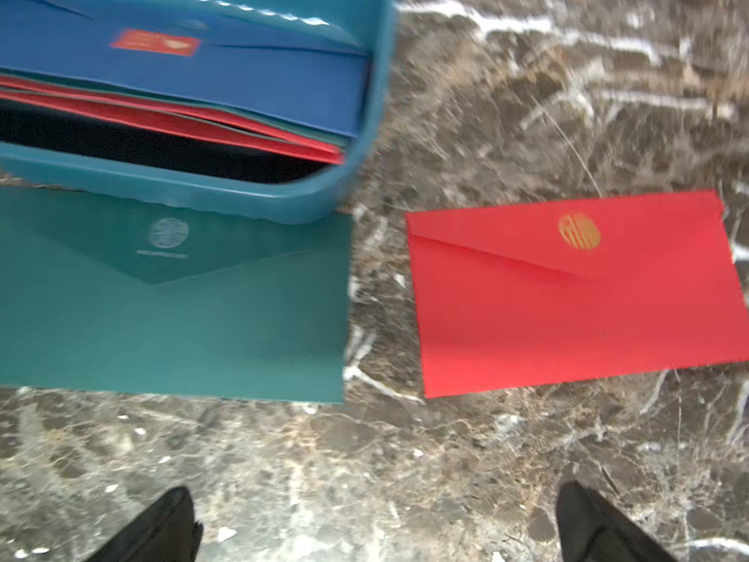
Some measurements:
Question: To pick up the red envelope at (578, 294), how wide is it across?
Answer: 11.0 cm

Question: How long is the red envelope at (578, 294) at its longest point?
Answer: 22.2 cm

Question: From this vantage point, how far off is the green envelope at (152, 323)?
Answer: 21.7 cm

